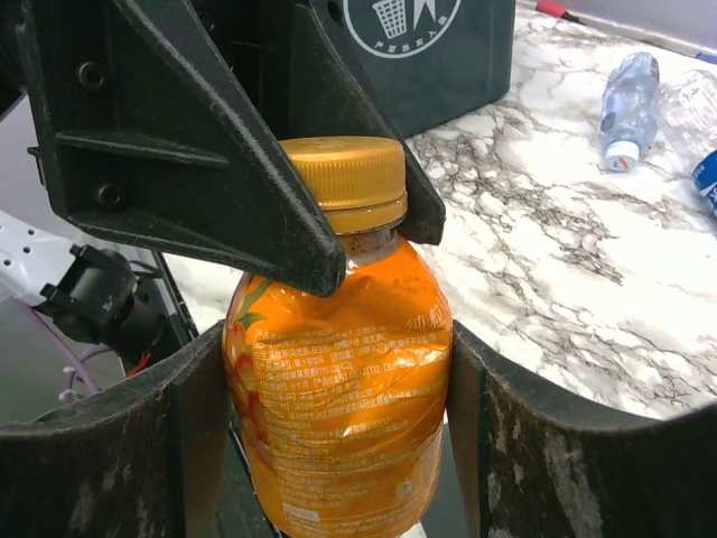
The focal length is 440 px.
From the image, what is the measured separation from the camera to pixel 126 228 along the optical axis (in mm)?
111

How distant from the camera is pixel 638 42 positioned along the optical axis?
0.605m

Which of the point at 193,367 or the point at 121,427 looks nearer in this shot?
the point at 121,427

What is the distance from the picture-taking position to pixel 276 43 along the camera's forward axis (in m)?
0.138

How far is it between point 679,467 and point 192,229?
0.104 metres

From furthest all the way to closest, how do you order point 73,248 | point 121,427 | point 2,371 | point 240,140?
point 2,371 → point 73,248 → point 240,140 → point 121,427

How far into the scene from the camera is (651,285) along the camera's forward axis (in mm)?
407

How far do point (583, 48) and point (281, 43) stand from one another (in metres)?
0.647

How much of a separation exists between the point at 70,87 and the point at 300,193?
0.217 ft

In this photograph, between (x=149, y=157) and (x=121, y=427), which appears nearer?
(x=121, y=427)

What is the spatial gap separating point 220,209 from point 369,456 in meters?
0.070

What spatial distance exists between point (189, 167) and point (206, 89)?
2.0cm

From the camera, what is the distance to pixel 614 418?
0.065 m

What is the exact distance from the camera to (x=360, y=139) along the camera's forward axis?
0.383 feet

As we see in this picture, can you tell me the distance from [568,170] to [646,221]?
4.13 inches

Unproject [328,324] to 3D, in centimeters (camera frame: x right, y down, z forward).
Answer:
(-0.8, 1.3, 10.7)

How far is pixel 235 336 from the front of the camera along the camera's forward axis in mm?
110

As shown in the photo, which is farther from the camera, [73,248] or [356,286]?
[73,248]

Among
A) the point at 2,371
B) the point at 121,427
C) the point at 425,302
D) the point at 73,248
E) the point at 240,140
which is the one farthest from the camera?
the point at 2,371

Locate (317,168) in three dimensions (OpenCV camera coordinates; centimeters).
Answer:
(-1.0, -2.3, 9.9)

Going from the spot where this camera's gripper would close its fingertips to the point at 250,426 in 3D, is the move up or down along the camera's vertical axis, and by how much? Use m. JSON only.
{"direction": "down", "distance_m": 0.021}

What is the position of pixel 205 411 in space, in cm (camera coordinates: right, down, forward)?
(-3.7, 3.3, 10.4)

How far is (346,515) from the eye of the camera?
4.59 inches

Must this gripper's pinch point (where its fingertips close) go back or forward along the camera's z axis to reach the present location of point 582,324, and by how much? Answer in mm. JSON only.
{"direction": "forward", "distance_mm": 255}

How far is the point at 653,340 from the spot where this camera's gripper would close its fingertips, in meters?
0.350

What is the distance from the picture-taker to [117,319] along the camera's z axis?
47.3 cm

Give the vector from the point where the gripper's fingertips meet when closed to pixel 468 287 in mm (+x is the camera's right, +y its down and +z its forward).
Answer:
(118, -3, 311)
